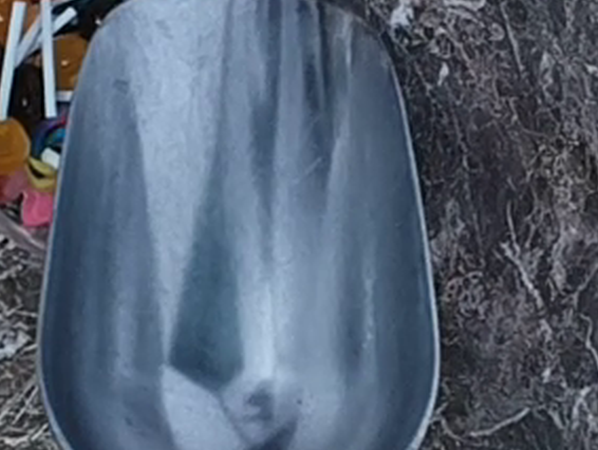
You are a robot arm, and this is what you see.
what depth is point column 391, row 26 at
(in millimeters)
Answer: 262 mm.
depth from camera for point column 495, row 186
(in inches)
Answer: 12.0 in.
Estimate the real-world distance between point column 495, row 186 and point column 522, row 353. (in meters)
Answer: 0.087 m.
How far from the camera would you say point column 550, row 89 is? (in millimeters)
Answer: 315 mm.
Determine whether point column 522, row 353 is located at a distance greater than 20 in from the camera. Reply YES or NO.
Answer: NO.
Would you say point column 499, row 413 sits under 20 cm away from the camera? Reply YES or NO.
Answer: NO.
